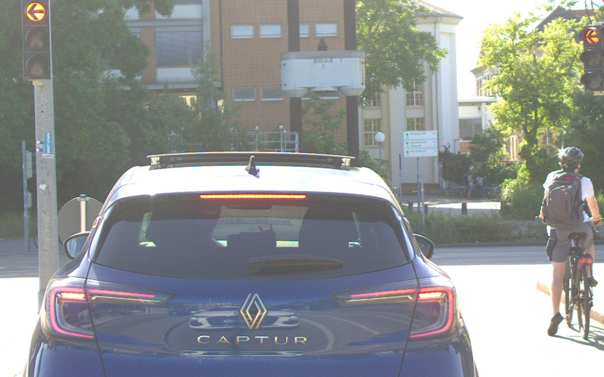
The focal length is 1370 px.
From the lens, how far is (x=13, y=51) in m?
53.2

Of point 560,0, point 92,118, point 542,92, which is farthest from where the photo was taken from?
point 542,92

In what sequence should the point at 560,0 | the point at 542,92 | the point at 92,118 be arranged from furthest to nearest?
1. the point at 542,92
2. the point at 560,0
3. the point at 92,118

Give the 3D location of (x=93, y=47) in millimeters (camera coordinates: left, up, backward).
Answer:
(8138, 5458, -53526)

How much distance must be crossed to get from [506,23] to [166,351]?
7476 cm

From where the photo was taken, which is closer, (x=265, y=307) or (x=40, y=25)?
(x=265, y=307)

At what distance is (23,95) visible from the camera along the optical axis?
51354 millimetres

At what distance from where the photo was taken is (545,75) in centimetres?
7547

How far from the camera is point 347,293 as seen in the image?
4.93 meters

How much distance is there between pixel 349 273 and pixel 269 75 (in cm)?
7481

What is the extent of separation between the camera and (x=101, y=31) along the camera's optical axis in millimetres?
54265

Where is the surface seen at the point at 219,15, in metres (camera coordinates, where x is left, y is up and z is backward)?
(4.75, 9.97, -79.36)

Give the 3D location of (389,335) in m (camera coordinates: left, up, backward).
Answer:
(-0.32, -0.53, -4.94)

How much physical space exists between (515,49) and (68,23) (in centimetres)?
2762

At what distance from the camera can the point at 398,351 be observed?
16.2ft

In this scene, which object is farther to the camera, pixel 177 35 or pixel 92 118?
pixel 177 35

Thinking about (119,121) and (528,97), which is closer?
(119,121)

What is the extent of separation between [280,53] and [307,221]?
246 ft

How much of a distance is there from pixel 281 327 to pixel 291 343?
2.7 inches

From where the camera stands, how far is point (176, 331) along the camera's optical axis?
4.86 metres

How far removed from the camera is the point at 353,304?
4903mm

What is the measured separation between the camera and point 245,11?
79.4 meters

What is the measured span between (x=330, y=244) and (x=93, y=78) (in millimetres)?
48920
